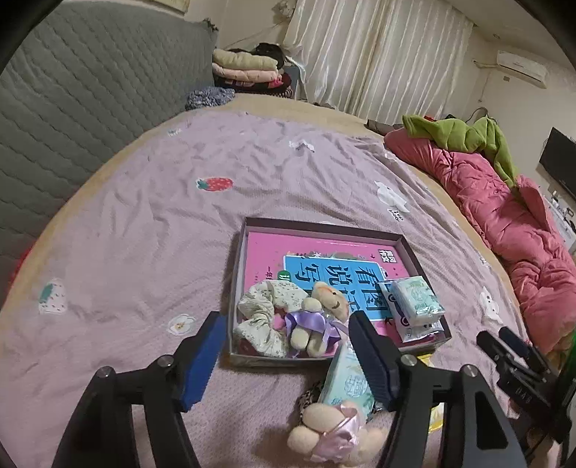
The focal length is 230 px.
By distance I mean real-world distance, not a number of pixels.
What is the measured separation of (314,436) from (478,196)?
95.8 cm

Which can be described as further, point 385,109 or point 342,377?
point 385,109

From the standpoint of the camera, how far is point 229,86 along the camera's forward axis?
1.415m

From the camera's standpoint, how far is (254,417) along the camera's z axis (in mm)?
170

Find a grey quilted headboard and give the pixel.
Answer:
[87,88]

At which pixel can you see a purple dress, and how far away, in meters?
[314, 319], 0.227 meters

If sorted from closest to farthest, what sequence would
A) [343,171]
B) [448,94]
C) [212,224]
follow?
1. [212,224]
2. [343,171]
3. [448,94]

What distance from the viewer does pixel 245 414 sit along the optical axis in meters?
0.171

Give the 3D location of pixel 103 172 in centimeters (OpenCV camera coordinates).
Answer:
(-46.2, -16.8, 42.2)

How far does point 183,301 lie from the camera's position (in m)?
0.257

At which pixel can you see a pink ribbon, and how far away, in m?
(332, 434), 0.118 m

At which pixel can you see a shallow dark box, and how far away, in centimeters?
(321, 226), 39.0 centimeters

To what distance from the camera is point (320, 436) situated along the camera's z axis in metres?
0.120

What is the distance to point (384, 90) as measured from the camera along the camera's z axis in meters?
2.195

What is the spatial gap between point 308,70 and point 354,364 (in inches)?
109.40

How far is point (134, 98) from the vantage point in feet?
1.801

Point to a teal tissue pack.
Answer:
(347,382)

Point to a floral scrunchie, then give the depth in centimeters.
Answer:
(260, 319), 23.2 centimeters

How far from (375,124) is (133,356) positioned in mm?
1521

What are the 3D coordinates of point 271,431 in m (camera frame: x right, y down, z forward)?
(-0.017, 0.192, 0.161)

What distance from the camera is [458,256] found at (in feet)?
1.496

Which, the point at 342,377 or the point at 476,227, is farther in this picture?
the point at 476,227

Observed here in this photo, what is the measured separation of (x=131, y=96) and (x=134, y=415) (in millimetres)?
848
